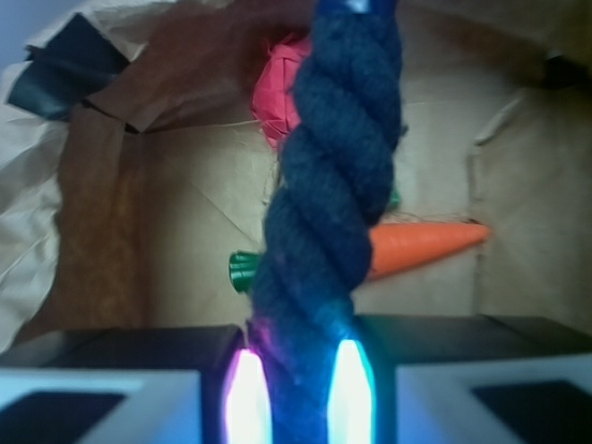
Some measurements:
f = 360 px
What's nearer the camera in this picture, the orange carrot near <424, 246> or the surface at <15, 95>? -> The surface at <15, 95> is nearer the lens.
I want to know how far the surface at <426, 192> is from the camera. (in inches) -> 7.3 in or so.
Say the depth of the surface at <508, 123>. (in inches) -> Its depth is about 7.0 in.
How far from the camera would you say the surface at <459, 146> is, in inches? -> I'd estimate 7.2 in.
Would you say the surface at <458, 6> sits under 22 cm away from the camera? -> Yes.
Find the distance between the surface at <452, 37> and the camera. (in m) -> I'd say 0.176 m.
